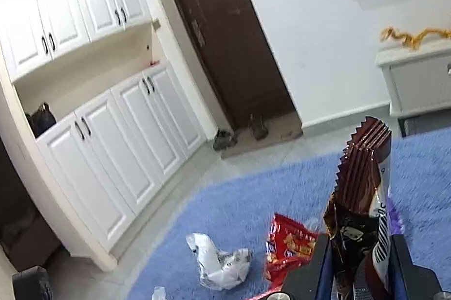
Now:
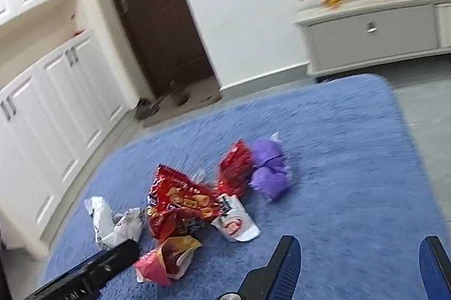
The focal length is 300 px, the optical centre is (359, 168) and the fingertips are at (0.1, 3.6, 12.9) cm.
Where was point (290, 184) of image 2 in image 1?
[404, 236]
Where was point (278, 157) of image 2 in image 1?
[393, 211]
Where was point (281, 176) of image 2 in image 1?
[396, 229]
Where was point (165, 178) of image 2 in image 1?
[282, 226]
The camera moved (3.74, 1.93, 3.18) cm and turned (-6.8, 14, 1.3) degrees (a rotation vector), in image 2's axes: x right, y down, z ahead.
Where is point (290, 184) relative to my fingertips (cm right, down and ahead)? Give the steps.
Same point in image 1: (404, 236)
Lens distortion: too large to triangulate
Depth ≈ 28.6 cm
Right of the camera ≈ -6.8 cm
Down from the camera ≈ 1.5 cm
Offset = (right, down, depth) − fingertips = (-6.8, 1.5, 28.6) − (0.1, 3.6, 12.9) = (-6.9, -2.1, 15.7) cm
Would closing now pinch that exact spot? no
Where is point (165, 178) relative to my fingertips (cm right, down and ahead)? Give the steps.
Same point in image 1: (282, 226)
Lens distortion: too large to triangulate
Depth ≈ 24.1 cm
Right of the camera ≈ -18.4 cm
Down from the camera ≈ 0.9 cm
Offset = (right, down, depth) − fingertips = (-18.4, 0.9, 24.1) − (0.1, 3.6, 12.9) = (-18.5, -2.7, 11.2) cm
Would closing now pinch that exact spot? no
